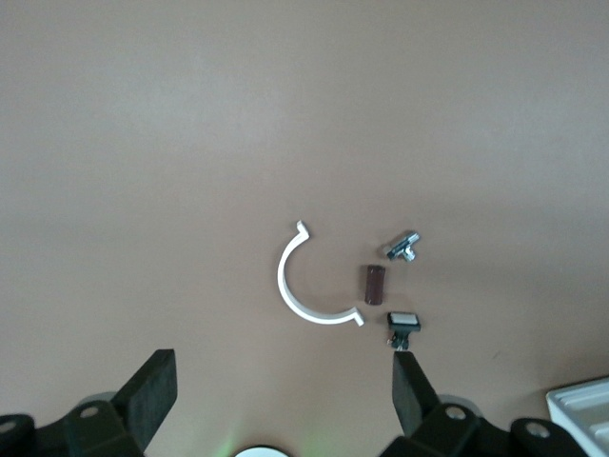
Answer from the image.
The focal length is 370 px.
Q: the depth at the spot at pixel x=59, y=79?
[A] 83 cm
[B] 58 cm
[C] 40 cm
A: [B]
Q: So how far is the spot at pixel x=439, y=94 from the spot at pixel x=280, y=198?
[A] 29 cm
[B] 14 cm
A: [A]
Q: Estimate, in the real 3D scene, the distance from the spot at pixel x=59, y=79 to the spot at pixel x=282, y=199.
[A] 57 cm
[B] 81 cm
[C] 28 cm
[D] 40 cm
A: [D]
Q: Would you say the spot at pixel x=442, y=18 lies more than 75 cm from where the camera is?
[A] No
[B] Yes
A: [A]
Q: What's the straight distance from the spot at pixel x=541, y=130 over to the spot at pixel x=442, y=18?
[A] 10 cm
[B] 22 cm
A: [B]
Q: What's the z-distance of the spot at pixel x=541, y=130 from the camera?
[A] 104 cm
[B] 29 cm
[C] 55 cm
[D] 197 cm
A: [C]
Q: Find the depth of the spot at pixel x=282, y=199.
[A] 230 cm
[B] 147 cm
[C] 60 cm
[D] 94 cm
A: [C]
